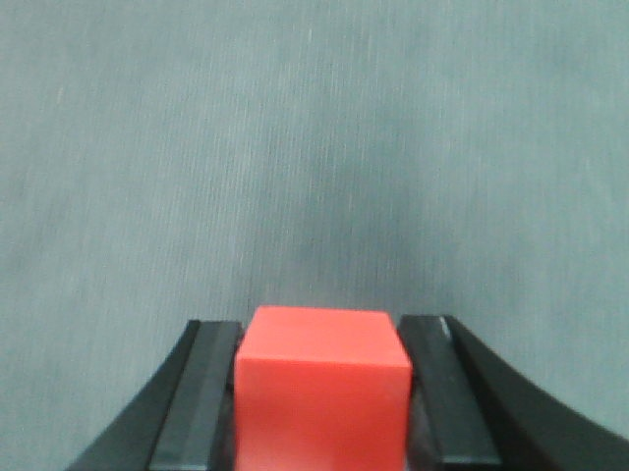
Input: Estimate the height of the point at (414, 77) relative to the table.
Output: about 0.0 cm
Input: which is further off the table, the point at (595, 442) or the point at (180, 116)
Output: the point at (595, 442)
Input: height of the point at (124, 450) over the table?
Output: about 16.8 cm
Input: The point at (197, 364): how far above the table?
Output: about 14.8 cm
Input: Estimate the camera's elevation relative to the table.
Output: about 24.8 cm
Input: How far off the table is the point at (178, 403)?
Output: about 15.8 cm
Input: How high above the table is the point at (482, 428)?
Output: about 16.3 cm
